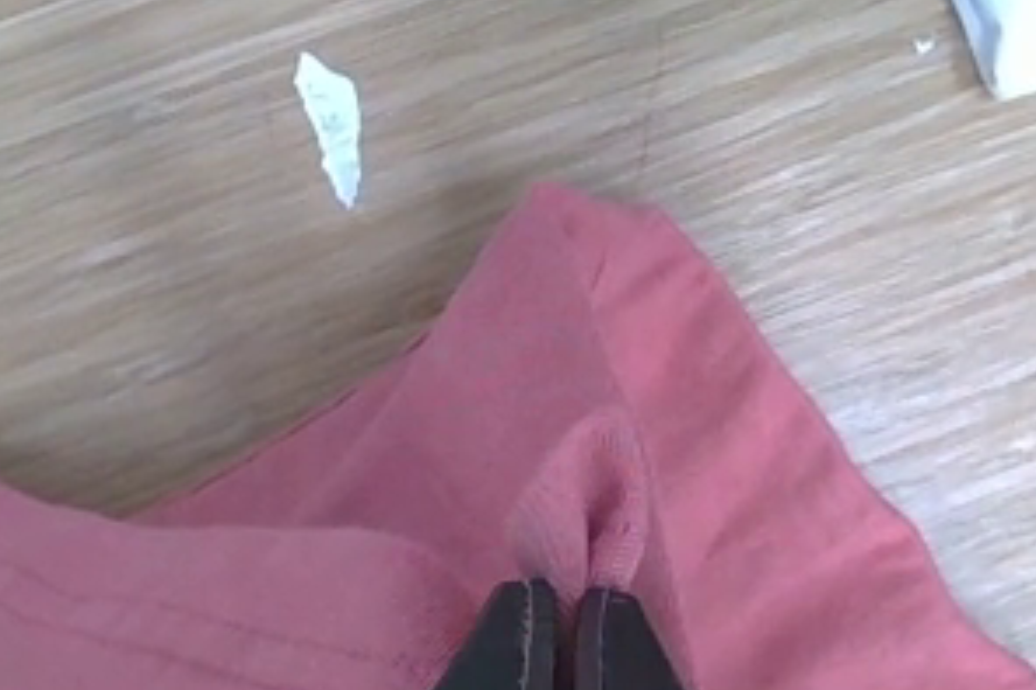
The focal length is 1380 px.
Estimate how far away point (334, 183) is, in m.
0.263
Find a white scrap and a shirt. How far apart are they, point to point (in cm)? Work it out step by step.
White scrap: at (327, 124), depth ≈ 26.2 cm
Shirt: at (173, 639), depth ≈ 23.2 cm
Difference across the image ≈ 9.7 cm
Depth difference = 26.2 - 23.2 = 3.0 cm
Total distance = √(difference across the image² + depth difference²) = √(9.7² + 3.0²) = 10.2 cm
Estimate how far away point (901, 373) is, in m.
0.278
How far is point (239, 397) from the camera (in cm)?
26.5
